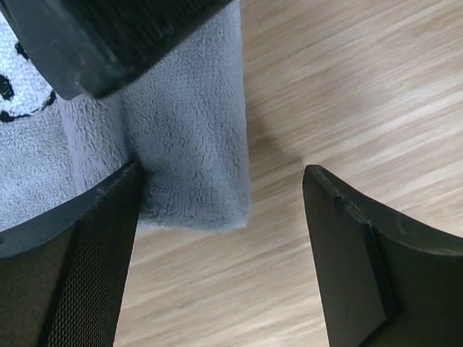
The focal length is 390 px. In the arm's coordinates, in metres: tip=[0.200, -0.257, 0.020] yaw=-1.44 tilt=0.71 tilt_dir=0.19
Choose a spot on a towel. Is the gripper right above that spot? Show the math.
Towel: at (8, 150)
Spot straight below the gripper: (226, 174)
Error right in the picture ≈ -0.077 m
Error up in the picture ≈ 0.011 m
Picture right, in the arm's axes = (cos(yaw), sin(yaw)) = (cos(-1.44), sin(-1.44)) = (0.130, -0.991)
Picture up, in the arm's axes = (-sin(yaw), cos(yaw)) = (0.991, 0.130)
Move = error right · picture right + error up · picture up = -0.077 · (0.130, -0.991) + 0.011 · (0.991, 0.130) = (0.001, 0.078) m
New position = tip + move = (0.200, -0.257) + (0.001, 0.078) = (0.201, -0.179) m
Distance to move = √(0.001² + 0.078²) = 0.078 m
Lined up (within 0.02 m)? 0.078 ≥ 0.02, so no
